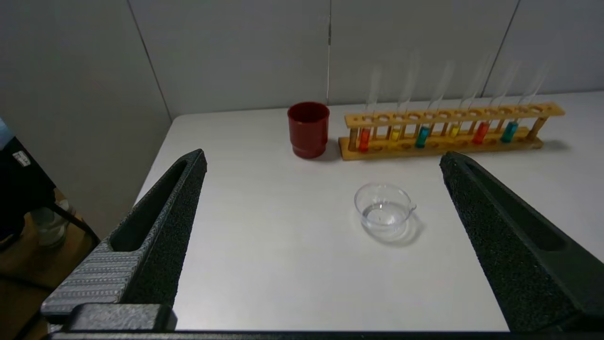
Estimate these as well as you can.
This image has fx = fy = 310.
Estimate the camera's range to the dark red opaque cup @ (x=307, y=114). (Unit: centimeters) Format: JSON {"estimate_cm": 63.1}
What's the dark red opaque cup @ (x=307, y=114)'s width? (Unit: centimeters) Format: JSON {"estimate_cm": 7.2}
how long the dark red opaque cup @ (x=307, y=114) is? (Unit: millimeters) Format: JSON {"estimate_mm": 114}
